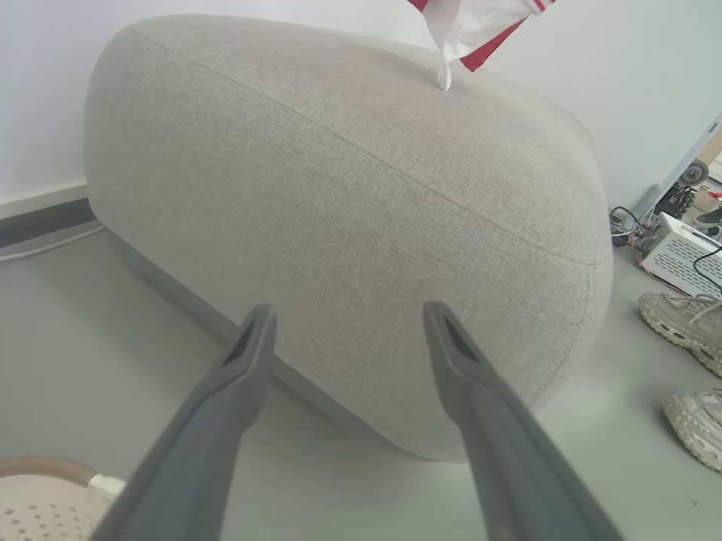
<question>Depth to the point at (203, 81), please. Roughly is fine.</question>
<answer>32 centimeters</answer>
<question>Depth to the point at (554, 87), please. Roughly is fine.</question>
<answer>106 centimeters</answer>
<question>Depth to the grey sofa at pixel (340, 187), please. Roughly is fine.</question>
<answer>28 centimeters</answer>
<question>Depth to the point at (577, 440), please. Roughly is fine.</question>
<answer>56 centimeters</answer>
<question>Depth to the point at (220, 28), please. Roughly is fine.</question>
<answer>36 centimeters</answer>
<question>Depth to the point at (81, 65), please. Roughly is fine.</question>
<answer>48 centimeters</answer>
